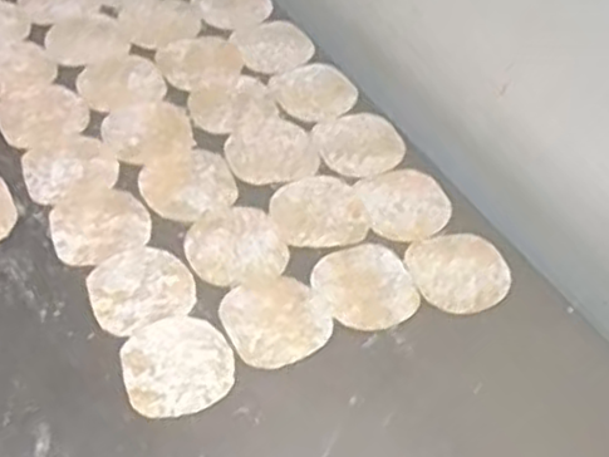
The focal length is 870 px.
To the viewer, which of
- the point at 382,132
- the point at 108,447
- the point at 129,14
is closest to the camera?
the point at 108,447

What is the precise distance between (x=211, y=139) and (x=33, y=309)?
0.229 meters

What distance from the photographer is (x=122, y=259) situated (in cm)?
69.4

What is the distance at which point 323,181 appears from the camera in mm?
770

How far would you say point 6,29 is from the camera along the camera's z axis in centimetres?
87.2

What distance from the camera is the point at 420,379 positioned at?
0.637 metres

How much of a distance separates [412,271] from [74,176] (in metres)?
0.302

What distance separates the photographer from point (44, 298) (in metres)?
0.663

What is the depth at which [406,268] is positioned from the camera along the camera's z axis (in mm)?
711

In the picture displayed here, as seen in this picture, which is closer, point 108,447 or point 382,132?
point 108,447

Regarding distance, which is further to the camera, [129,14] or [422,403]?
[129,14]

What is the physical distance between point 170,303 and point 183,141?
7.12 inches

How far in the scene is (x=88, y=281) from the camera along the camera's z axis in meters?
0.677

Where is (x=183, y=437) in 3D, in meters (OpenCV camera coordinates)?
(-0.083, 0.144, 0.599)

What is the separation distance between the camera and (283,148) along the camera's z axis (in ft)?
2.606

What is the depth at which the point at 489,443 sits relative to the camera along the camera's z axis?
0.601m

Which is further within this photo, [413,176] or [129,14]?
[129,14]

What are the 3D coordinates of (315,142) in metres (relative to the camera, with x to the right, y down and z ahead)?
(0.011, -0.080, 0.805)

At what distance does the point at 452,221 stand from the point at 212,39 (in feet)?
1.052

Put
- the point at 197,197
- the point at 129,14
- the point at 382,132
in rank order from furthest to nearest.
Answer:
the point at 129,14, the point at 382,132, the point at 197,197

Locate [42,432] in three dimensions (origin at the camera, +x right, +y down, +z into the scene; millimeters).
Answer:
(-178, 139, 590)

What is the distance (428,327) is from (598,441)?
14.6 cm

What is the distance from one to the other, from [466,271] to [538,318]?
6.8 cm
